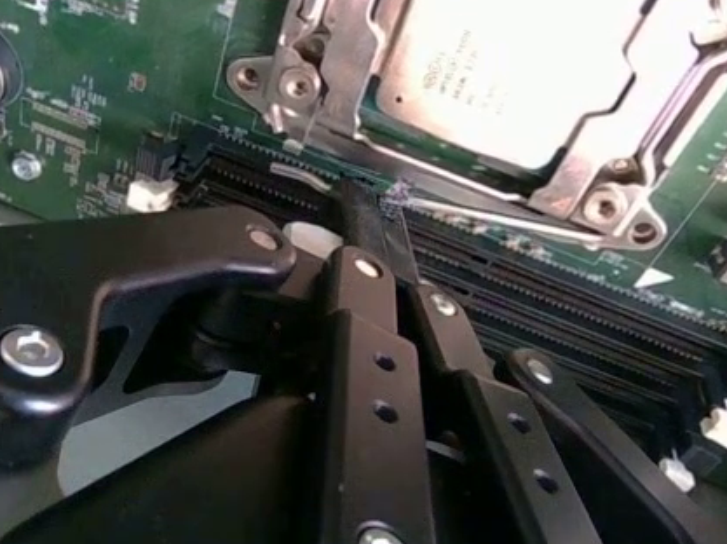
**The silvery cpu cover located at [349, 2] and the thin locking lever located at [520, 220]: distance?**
6.1 centimetres

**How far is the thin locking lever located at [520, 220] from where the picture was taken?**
15.8 centimetres

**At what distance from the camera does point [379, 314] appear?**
10.8 centimetres

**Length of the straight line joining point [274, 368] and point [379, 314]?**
1.9 centimetres

